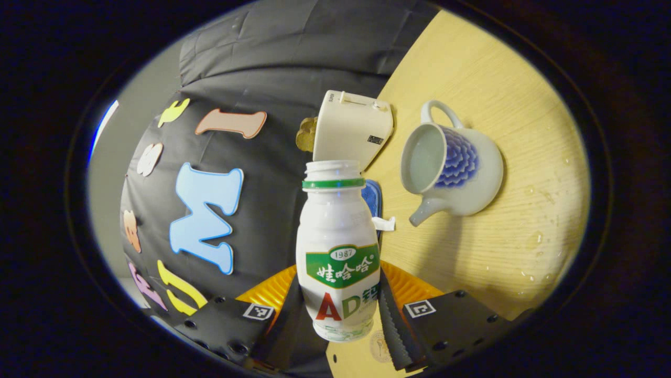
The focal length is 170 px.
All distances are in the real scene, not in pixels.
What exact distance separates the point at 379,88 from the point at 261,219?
59.7 centimetres

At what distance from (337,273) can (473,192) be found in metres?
0.104

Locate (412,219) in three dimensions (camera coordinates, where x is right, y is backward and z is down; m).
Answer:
(0.056, -0.113, 0.023)

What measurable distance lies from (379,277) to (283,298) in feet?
0.228

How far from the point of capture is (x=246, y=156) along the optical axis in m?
0.476

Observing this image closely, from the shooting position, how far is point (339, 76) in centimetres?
41.1

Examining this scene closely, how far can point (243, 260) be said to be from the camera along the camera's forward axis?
41.6 centimetres

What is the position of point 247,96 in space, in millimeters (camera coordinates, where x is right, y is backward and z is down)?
(-358, -504, -440)

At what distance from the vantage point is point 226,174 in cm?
45.4

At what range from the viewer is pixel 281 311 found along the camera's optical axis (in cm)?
6.4

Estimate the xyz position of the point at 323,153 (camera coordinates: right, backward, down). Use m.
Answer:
(-0.030, -0.400, -0.107)

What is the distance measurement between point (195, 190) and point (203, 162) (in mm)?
114

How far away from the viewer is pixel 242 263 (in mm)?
414

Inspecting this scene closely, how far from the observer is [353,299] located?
0.286ft

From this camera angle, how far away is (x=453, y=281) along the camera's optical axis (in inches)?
4.22

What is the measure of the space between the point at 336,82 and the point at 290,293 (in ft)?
1.908

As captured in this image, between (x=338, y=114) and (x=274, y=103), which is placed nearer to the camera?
(x=338, y=114)

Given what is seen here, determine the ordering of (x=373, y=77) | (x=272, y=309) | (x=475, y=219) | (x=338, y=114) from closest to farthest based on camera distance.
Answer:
(x=272, y=309), (x=475, y=219), (x=338, y=114), (x=373, y=77)

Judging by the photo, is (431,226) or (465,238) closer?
(465,238)

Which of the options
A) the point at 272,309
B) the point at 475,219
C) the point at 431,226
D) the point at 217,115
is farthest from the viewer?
the point at 217,115

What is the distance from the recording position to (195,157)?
17.40 inches

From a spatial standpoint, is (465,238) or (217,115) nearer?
(465,238)
